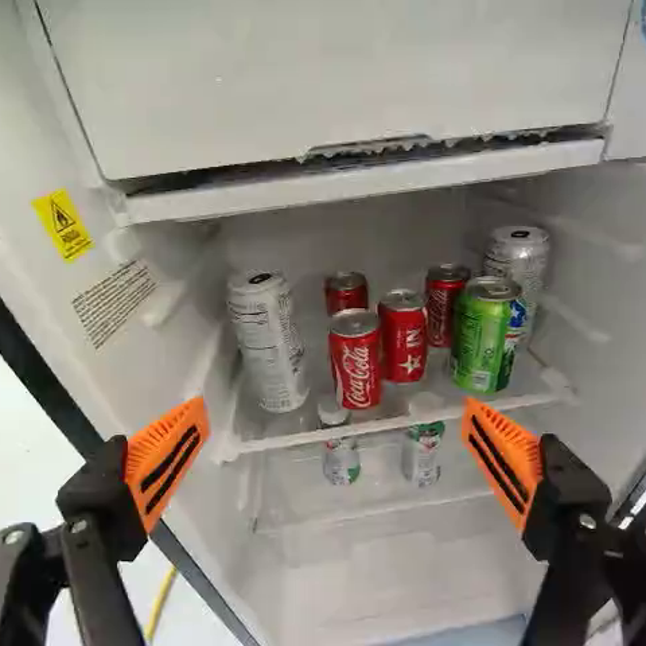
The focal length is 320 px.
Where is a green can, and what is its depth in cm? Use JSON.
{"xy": [483, 337], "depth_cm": 31.8}
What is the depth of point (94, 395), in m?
0.182
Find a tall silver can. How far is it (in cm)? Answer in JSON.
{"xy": [518, 256], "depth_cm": 32.9}
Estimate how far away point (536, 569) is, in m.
0.534
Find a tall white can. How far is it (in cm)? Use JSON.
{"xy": [268, 342], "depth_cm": 31.5}
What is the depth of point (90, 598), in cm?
8.3
